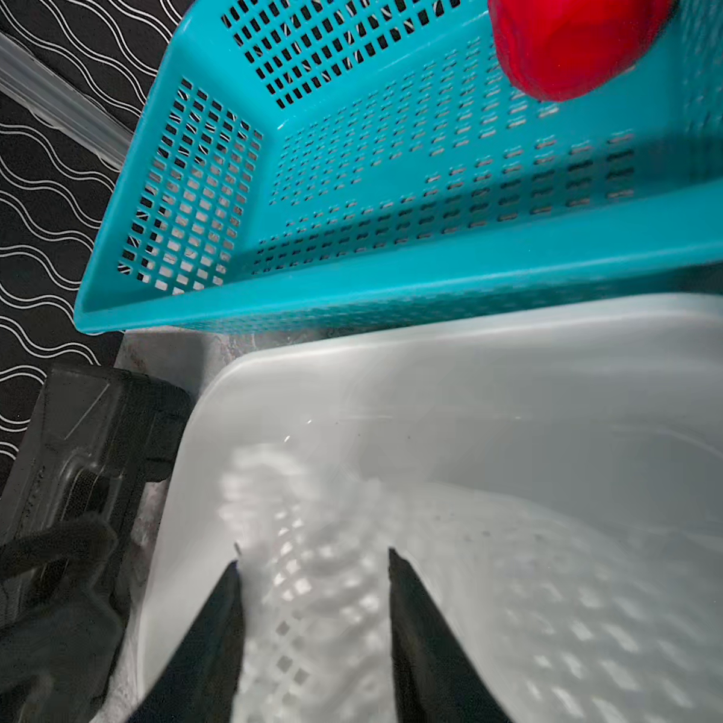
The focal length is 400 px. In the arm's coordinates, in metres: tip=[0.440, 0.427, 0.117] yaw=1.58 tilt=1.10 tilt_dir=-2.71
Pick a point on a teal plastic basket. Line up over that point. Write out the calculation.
Teal plastic basket: pixel (349, 182)
Going straight down, the gripper lands at: (477, 585)
Offset right in the picture ~ -0.049 m
Offset up in the picture ~ 0.241 m
Picture right, in the arm's axes = (cos(yaw), sin(yaw)) = (cos(1.58), sin(1.58)) = (-0.009, 1.000)
Picture up, in the arm's axes = (-sin(yaw), cos(yaw)) = (-1.000, -0.009)
Move = offset right * picture right + offset up * picture up = -0.049 * (-0.009, 1.000) + 0.241 * (-1.000, -0.009) = (-0.241, -0.051) m
Goal = tip + move = (0.440, 0.427) + (-0.241, -0.051) = (0.199, 0.376) m
Distance to move = sqrt((-0.241)**2 + (-0.051)**2) = 0.246 m
Already lined up (within 0.02 m)? 0.246 >= 0.02, so no
